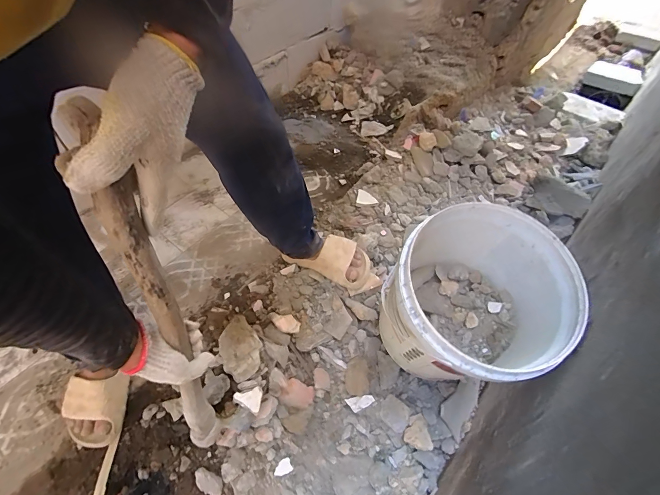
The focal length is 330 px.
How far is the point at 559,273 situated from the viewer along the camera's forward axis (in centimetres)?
60.1

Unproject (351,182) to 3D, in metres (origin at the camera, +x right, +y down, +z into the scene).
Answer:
(0.078, -0.236, 1.210)

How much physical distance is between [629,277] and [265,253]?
84.3cm

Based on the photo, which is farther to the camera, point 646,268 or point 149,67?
point 646,268

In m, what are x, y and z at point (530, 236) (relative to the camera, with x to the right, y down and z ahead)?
(0.378, -0.021, 0.627)

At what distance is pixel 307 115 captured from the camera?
1411mm

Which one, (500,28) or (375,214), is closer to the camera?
(375,214)

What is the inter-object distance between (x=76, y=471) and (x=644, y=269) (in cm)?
114.7

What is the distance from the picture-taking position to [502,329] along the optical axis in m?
0.711

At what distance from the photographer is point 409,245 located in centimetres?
59.3

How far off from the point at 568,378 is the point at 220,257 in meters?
0.881

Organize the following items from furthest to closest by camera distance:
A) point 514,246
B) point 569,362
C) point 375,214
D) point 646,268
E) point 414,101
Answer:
point 414,101 > point 375,214 > point 514,246 > point 569,362 > point 646,268

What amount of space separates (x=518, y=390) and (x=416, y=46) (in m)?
1.359

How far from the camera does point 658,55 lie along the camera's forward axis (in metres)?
1.789

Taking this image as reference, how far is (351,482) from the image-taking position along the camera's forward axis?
0.749m

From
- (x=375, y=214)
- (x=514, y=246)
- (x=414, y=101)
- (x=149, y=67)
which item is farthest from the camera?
(x=414, y=101)

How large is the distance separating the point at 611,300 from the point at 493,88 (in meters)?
1.287

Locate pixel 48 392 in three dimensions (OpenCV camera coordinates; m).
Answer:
(-0.659, 0.340, 0.781)

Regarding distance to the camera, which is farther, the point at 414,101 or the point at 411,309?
the point at 414,101

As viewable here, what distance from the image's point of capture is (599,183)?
1133 millimetres

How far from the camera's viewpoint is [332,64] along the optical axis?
4.682 feet

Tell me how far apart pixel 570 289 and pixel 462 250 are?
217 millimetres

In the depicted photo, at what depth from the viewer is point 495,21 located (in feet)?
4.385
